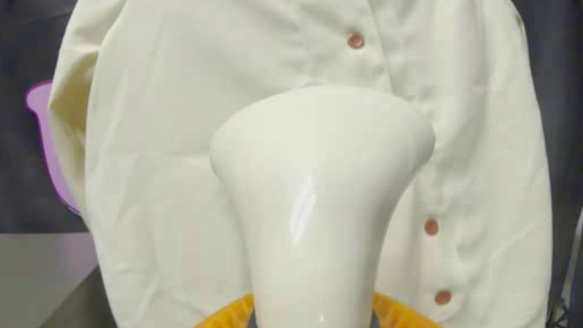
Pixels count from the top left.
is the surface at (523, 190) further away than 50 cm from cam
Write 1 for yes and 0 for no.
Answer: 0
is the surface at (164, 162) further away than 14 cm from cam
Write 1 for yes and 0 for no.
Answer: 1
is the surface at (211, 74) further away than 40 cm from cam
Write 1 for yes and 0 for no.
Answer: 0
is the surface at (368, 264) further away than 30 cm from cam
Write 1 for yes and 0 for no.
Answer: 0
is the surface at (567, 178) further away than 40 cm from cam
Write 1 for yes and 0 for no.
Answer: 1
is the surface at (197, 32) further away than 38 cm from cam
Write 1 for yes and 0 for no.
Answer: 0
